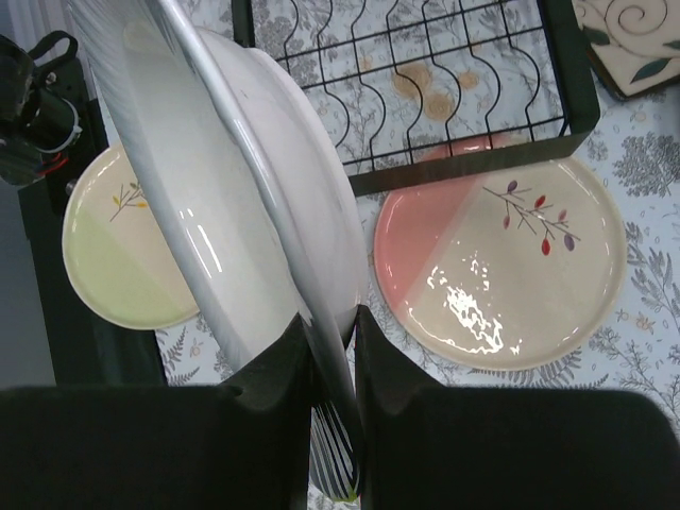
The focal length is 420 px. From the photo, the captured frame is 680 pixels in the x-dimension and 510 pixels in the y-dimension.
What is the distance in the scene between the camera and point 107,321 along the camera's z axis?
1.436 ft

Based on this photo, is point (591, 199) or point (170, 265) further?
point (170, 265)

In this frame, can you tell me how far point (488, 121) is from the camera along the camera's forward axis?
372mm

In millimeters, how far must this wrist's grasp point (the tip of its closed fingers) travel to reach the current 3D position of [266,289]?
49

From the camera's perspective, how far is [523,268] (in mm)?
361

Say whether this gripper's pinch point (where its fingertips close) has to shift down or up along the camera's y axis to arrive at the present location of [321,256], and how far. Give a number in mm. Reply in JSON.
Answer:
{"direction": "up", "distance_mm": 20}

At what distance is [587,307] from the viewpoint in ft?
1.134

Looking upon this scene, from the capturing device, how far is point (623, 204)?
1.184 feet

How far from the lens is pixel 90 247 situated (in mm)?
442

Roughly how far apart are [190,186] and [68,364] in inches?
14.26

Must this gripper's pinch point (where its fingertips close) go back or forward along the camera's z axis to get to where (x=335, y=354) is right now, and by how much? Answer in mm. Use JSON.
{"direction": "back", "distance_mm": 45}

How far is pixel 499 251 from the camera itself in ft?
1.203

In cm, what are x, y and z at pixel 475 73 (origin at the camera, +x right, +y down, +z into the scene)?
(13.2, -18.2, 40.5)

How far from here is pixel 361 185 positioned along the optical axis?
356mm

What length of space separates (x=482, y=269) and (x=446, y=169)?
0.307 ft

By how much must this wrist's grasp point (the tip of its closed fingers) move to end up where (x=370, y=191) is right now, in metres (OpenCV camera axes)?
(0.028, -0.079, 0.223)

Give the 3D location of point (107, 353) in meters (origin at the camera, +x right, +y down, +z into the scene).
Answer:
(-0.242, 0.098, 0.431)

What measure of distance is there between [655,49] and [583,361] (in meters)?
0.283

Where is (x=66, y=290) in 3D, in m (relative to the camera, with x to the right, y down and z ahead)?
(-0.301, 0.034, 0.454)

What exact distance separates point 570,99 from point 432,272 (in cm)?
18.7

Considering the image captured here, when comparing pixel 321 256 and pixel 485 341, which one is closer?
pixel 321 256

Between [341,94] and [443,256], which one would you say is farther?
[341,94]

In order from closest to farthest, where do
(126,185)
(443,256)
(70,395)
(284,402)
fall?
(70,395)
(284,402)
(443,256)
(126,185)

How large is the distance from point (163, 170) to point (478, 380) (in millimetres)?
301

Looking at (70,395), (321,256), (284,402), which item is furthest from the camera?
(321,256)

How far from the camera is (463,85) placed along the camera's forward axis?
0.406 metres

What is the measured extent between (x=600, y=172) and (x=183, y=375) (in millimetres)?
435
